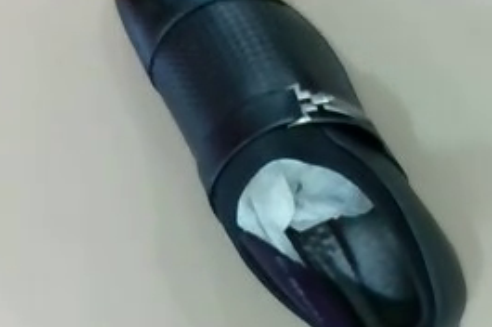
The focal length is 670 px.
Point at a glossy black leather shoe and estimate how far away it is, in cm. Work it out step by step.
Location: (253, 84)
Edge pixels: (209, 195), (358, 105)
Span in pixels = sqrt((358 - 209)^2 + (195 - 105)^2) = 174 px
Actual span: about 7.9 cm
Depth = focal length * actual span / span in pixels = 670 * 7.9 / 174 = 30.4 cm
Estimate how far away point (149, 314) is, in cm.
41.0
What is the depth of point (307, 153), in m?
0.288
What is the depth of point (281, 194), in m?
0.296
